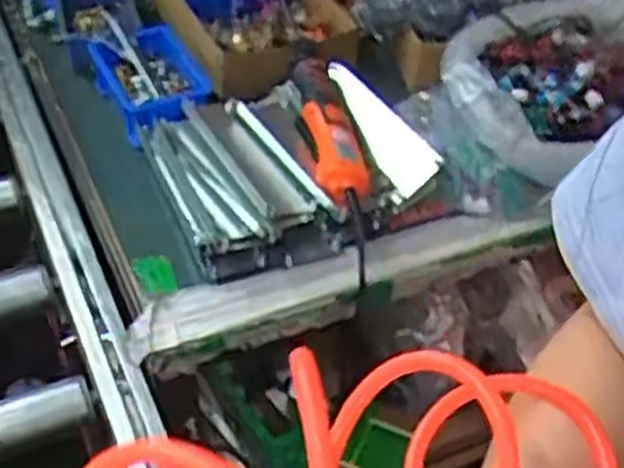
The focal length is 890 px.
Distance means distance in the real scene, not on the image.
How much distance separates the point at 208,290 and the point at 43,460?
0.709 feet

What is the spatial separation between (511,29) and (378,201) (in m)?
0.276

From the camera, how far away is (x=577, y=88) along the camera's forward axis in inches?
36.54

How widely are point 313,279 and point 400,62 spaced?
344 mm

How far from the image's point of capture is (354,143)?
33.51 inches

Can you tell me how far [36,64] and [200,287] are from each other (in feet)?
1.503

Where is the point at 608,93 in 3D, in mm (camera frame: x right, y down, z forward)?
(315, -150, 959)

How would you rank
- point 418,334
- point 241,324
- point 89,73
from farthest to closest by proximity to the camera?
1. point 89,73
2. point 418,334
3. point 241,324

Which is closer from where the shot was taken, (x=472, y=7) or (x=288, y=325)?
(x=288, y=325)

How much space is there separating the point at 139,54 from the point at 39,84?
8.10 inches

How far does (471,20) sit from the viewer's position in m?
0.972

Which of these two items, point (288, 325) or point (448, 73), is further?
point (448, 73)

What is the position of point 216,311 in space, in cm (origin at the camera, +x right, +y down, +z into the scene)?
(-8.6, 7.0, 79.3)

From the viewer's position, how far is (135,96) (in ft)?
3.281

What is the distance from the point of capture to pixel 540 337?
1.206 meters

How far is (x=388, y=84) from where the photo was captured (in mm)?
1064

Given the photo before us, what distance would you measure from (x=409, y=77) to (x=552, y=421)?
0.664 metres

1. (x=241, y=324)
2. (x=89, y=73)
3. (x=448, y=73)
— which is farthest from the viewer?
(x=89, y=73)

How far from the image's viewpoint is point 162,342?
765 millimetres

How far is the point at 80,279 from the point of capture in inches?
34.36

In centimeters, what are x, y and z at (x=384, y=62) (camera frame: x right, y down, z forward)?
(8.5, -20.0, 104.7)

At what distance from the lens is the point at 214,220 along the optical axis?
0.808 metres

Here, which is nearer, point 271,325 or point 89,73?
point 271,325
